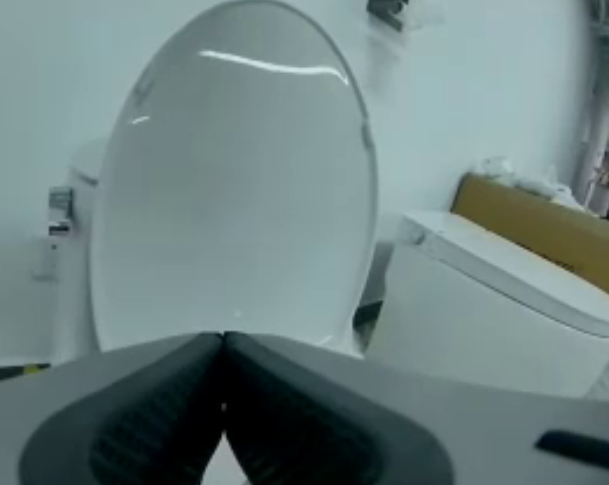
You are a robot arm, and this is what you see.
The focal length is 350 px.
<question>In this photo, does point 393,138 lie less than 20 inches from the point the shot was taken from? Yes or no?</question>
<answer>No.</answer>
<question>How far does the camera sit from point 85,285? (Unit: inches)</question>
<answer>11.6 inches.</answer>
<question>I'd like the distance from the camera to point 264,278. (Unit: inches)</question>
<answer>16.8 inches.</answer>
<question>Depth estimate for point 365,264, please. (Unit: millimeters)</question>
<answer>507 millimeters.</answer>
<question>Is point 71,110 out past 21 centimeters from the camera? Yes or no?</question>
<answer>Yes.</answer>
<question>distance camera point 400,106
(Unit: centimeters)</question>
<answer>106.3 centimeters.</answer>
